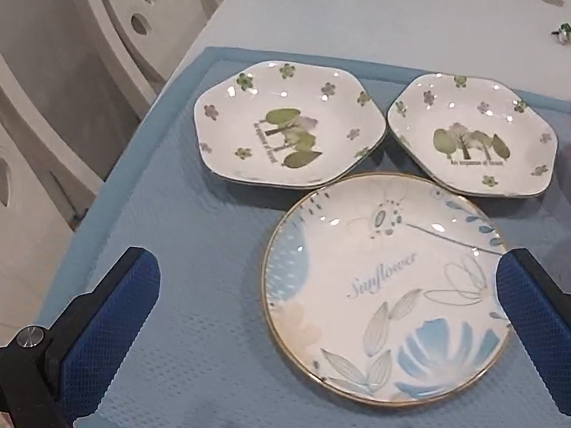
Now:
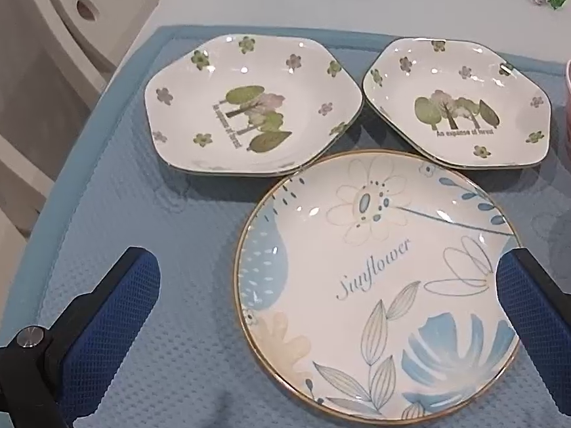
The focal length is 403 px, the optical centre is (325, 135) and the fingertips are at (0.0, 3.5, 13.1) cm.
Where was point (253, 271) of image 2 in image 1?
[278, 267]
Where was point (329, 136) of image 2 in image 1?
[354, 158]
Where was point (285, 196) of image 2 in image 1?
[311, 207]
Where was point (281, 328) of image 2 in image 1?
[298, 317]
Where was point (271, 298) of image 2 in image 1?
[292, 291]
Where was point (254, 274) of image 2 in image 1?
[279, 270]
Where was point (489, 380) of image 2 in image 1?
[470, 378]
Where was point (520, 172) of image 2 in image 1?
[524, 202]
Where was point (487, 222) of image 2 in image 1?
[486, 243]
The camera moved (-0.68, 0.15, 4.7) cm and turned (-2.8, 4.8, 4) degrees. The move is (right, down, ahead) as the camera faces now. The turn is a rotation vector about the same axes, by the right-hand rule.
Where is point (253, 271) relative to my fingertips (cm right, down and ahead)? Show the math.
Match in image 1: (278, 267)
Lens distortion: small
With the camera's turn undone = (278, 267) rotated by (2.8, -4.8, -4) degrees = (253, 251)
Parallax in y = 251 - 271 = -20 px
Pixels from centre = 251 - 135 = 116 px
Depth = (focal length * move down - pixels from centre * move ahead) / parallax = (403 * 0.15 - 116 * 4.7) / (-20) = (60.45 - 545.2) / (-20) = -484.75 / (-20) = 24.2 cm
Right of the camera: about -4.6 cm
Down from the camera: about 8.6 cm
Offset = (right, down, depth) - fingertips = (-4.6, 8.6, 24.2) - (0.0, 3.5, 13.1) = (-4.6, 5.1, 11.1) cm
Between the fingers? no
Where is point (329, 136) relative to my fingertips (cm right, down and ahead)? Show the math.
Match in image 1: (354, 158)
Lens distortion: small
With the camera's turn undone = (354, 158) rotated by (2.8, -4.8, -4) degrees = (321, 137)
Parallax in x = 321 - 329 = -8 px, too small to triangulate
Depth: about 31.5 cm
Right of the camera = (x - centre x) * depth / focal length = (329 - 325) * 31.5 / 403 = 0.3 cm
Down from the camera = (y - centre y) * depth / focal length = (136 - 135) * 31.5 / 403 = 0.1 cm
Offset = (right, down, depth) - fingertips = (0.3, 0.1, 31.5) - (0.0, 3.5, 13.1) = (0.3, -3.4, 18.4) cm
Between the fingers? no
